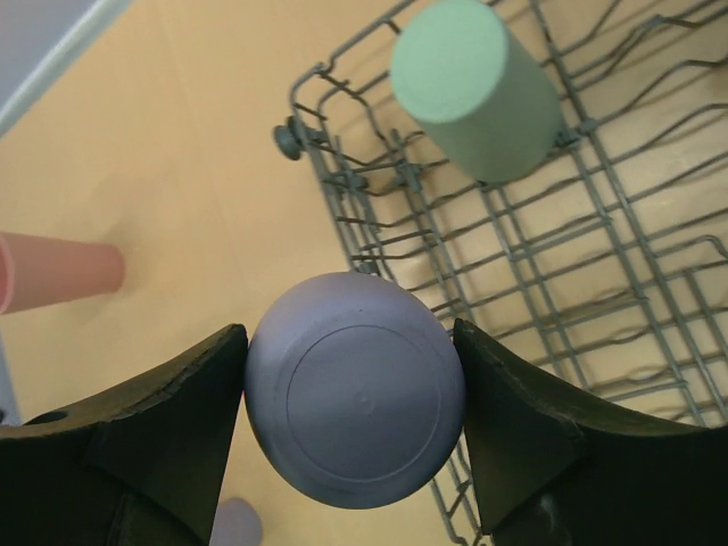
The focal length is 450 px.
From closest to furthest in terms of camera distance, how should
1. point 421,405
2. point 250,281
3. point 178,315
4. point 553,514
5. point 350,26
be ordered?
point 553,514, point 421,405, point 350,26, point 250,281, point 178,315

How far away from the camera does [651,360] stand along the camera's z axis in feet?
0.99

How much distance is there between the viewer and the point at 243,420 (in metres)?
0.47

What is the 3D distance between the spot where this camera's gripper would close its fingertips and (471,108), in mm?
131

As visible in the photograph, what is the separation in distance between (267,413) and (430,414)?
4.1cm

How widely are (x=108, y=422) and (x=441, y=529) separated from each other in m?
0.37

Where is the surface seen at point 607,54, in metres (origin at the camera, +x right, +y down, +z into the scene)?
(0.164, -0.151, 0.301)

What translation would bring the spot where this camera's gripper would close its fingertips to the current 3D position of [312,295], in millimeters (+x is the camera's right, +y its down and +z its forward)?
(-9, -14, -30)

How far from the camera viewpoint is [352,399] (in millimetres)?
111

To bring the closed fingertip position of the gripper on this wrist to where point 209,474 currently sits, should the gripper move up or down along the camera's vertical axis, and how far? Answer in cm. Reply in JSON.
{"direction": "down", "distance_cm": 3.2}

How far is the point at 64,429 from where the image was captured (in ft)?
0.22

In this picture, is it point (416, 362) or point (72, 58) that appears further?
point (72, 58)

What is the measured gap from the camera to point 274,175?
43.7cm

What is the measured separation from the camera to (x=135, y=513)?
8.1cm

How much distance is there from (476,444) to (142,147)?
0.53m

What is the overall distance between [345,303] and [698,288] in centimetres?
27.9

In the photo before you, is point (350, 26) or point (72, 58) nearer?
point (350, 26)

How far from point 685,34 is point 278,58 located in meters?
0.33

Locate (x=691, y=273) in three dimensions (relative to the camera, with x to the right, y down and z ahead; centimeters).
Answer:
(21.0, -0.2, 28.7)

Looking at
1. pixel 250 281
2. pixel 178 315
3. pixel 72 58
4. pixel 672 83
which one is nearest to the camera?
pixel 672 83

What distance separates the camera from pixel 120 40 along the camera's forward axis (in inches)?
20.90

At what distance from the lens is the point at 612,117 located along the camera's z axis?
30.3cm

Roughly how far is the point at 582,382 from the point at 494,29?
240 millimetres

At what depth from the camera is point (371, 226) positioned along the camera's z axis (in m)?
0.32

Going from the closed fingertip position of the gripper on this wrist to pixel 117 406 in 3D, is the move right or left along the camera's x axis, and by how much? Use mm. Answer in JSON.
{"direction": "left", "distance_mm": 42}

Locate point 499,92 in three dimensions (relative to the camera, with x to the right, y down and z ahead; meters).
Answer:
(0.064, -0.088, 0.214)

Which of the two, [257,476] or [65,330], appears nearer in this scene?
[257,476]
